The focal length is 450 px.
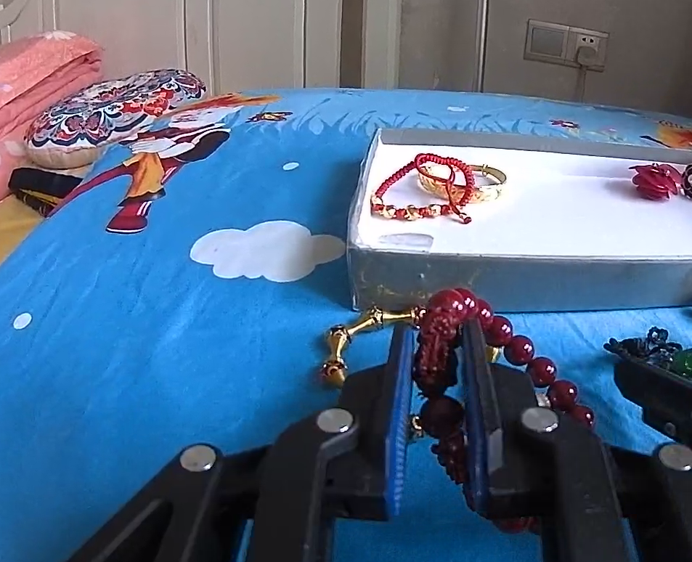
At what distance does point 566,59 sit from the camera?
74.1 centimetres

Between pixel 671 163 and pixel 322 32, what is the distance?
2.440 ft

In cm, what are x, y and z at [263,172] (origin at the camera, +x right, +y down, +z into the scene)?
(-6.5, -8.0, 33.1)

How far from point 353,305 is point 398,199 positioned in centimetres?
10.6

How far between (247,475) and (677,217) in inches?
12.26

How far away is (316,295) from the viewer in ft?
0.693

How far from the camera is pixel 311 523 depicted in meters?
0.058

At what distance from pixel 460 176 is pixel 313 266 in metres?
0.136

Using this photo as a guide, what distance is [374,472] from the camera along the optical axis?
0.237 feet

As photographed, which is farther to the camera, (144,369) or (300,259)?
(300,259)

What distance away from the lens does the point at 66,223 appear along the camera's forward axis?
0.281m

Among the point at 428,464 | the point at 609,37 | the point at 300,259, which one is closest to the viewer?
the point at 428,464

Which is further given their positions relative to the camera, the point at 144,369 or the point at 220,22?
the point at 220,22

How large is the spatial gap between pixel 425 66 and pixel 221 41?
18.41 inches

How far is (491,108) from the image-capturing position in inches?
18.68

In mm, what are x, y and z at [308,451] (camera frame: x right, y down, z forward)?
(-7, 29, 73)

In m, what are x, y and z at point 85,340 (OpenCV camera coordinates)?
(-0.126, 0.032, 0.187)

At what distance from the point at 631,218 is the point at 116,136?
2.230 feet

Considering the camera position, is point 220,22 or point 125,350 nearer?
point 125,350

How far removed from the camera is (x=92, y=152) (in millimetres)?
605

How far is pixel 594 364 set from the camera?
16.1 cm

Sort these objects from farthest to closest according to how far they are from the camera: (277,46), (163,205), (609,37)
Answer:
(277,46), (609,37), (163,205)

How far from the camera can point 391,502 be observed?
0.068m
